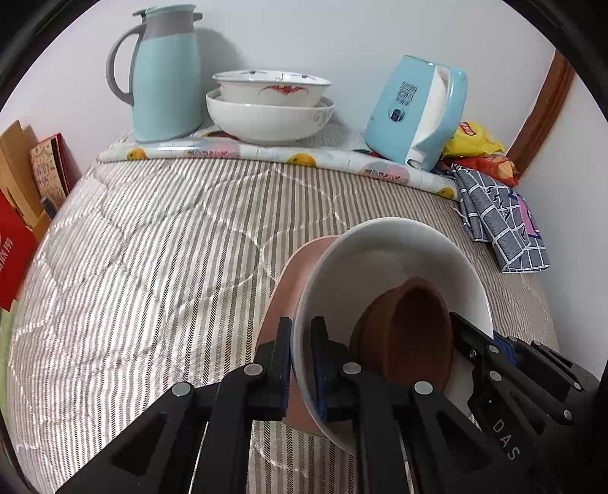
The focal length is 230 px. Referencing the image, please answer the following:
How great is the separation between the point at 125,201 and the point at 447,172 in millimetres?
527

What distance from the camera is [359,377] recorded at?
72 mm

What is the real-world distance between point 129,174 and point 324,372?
0.351 metres

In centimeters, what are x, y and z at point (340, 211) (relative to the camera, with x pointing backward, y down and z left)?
(-27.0, -6.3, -4.8)

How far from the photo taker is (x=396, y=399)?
0.065 metres

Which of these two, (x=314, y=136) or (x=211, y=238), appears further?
(x=314, y=136)

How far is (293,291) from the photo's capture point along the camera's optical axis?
0.494ft

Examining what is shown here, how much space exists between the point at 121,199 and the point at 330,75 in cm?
41.8

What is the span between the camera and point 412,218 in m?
0.292

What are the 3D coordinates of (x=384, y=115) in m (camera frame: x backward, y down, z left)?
(-0.312, -0.246, -0.139)

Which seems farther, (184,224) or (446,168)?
(446,168)

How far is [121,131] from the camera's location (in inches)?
12.40

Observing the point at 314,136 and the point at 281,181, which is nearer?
the point at 281,181

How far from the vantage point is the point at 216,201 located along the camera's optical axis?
0.809 ft

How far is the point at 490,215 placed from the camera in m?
0.267

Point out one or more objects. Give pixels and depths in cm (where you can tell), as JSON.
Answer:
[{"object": "brown bowl", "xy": [417, 330], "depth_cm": 11.9}, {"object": "fruit-print mat", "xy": [266, 152], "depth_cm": 28.2}, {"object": "white dish", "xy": [379, 258], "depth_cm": 13.3}, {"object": "pink plate", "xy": [292, 273], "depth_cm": 15.6}, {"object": "pale blue thermos jug", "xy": [163, 76]}, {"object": "folded checked cloth", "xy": [497, 223], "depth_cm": 25.8}]

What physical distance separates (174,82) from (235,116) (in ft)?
0.443

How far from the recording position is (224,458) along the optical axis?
0.132ft
